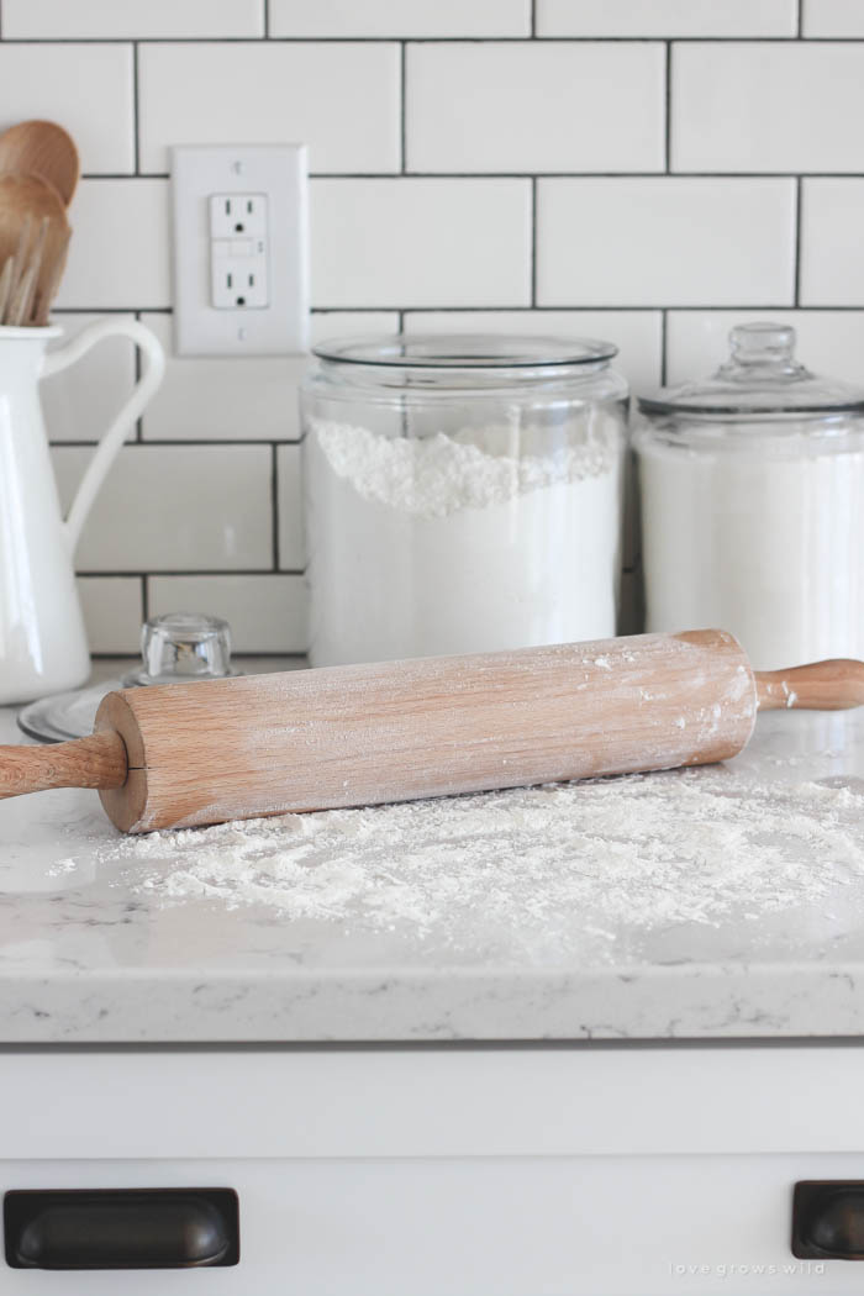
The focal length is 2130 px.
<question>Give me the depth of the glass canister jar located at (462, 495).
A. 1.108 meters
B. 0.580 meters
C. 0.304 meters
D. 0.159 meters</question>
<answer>A</answer>
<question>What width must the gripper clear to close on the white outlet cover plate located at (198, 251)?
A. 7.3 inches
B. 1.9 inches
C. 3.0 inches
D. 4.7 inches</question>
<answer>C</answer>
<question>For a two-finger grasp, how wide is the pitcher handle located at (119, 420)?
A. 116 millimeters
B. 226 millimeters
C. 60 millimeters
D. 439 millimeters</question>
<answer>C</answer>
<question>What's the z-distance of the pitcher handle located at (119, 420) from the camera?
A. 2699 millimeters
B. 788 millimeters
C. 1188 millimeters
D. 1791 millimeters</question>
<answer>C</answer>
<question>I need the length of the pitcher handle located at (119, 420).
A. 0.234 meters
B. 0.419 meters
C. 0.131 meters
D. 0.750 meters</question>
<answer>C</answer>
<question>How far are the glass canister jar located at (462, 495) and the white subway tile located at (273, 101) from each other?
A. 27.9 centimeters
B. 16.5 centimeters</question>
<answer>A</answer>
